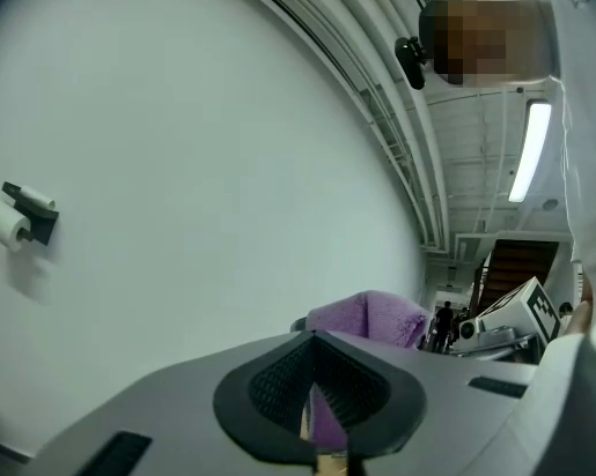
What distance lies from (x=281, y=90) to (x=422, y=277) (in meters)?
3.401

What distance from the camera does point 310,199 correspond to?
0.853 meters

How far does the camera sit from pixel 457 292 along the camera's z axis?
9.482ft

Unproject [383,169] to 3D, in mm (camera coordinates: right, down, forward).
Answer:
(772, -644, 1444)

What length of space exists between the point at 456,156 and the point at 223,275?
2126 mm

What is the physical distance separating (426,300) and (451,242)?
4.869ft

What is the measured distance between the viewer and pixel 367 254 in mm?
1227

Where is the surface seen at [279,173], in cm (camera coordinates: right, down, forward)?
(-8.2, -27.7, 73.6)

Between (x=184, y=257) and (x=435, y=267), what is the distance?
4138 millimetres

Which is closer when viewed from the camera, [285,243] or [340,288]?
[285,243]

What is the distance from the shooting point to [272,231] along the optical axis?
2.349 feet

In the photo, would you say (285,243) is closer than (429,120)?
Yes

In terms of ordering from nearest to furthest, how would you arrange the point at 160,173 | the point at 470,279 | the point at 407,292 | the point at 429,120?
the point at 160,173 → the point at 429,120 → the point at 407,292 → the point at 470,279

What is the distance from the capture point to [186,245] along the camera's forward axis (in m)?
0.508

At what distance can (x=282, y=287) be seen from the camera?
2.438 feet

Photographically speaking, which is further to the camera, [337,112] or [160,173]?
[337,112]

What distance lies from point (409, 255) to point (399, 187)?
0.891m

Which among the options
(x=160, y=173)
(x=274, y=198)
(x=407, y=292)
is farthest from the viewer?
(x=407, y=292)

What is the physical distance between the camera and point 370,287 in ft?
4.186

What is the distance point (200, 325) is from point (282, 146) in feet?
2.578

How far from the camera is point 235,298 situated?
0.608 m

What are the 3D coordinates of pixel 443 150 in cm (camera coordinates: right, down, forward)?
(137.2, -87.2, 126.9)

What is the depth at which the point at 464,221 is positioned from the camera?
1936mm
